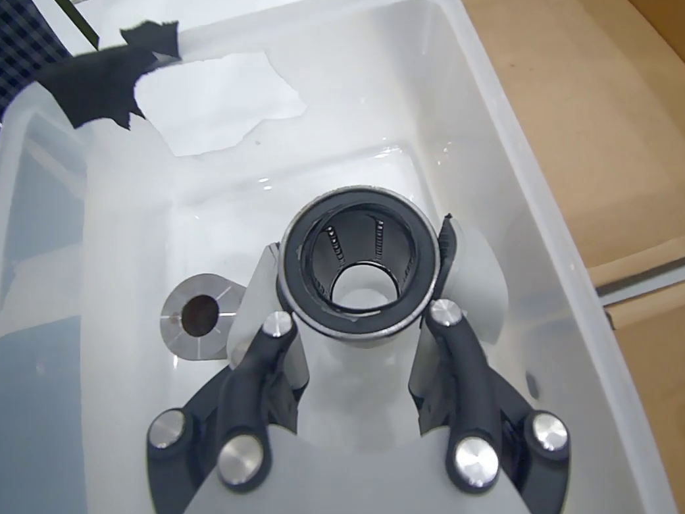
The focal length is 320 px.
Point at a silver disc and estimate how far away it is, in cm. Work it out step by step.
Location: (199, 314)
Endpoints: (186, 359), (211, 273)
Size in pixels = √((211 − 186)² + (359 − 273)²) = 90 px
Actual size ≈ 3.7 cm
Distance from the camera = focal length × actual size / size in pixels = 320 × 3.7 / 90 = 13.2 cm
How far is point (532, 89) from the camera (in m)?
0.215
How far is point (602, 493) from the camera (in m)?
0.081
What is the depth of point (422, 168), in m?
0.201
